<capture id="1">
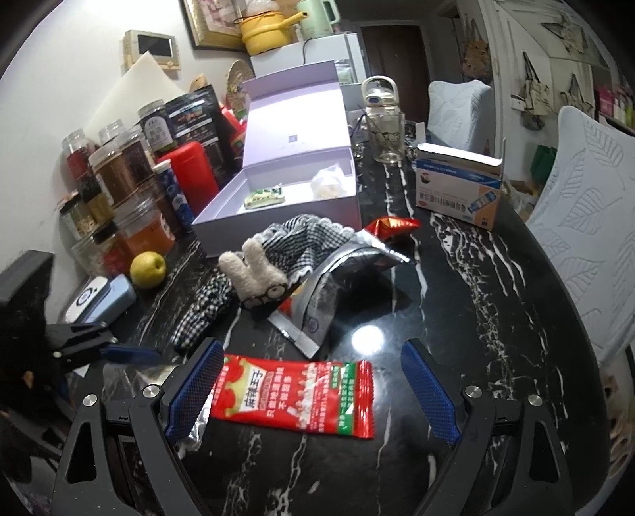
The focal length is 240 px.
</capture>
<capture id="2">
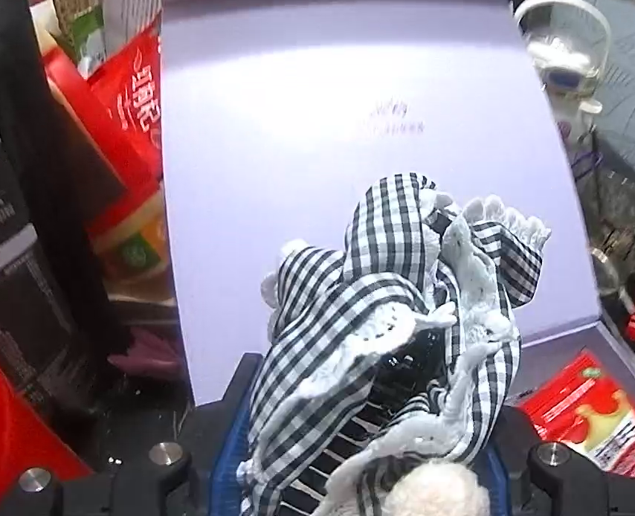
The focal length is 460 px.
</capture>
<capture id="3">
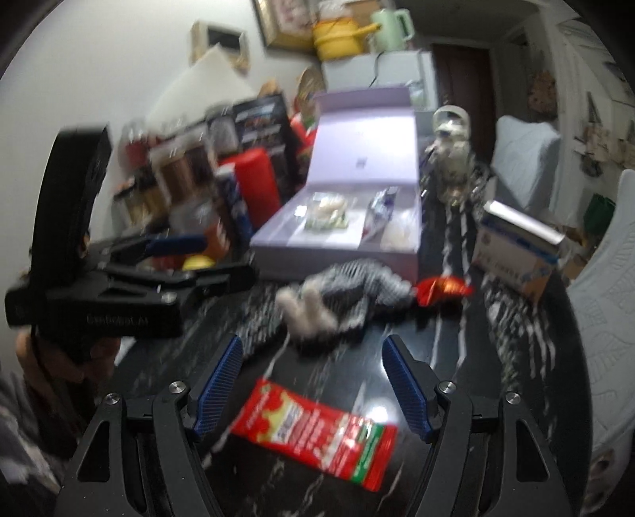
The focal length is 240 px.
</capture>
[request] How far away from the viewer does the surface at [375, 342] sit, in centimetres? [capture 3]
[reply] 23.6
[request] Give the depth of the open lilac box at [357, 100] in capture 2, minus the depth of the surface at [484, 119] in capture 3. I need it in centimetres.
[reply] -220.6
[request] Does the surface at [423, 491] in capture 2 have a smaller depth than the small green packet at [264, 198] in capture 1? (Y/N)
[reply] Y
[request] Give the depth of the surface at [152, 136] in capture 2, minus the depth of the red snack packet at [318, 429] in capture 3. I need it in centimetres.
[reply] 12.5
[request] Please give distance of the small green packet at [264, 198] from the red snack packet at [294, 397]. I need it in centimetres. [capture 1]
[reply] 34.6
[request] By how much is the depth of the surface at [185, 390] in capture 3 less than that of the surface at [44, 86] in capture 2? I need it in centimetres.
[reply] 8.4
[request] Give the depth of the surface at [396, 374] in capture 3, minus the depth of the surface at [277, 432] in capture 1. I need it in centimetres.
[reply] -4.5
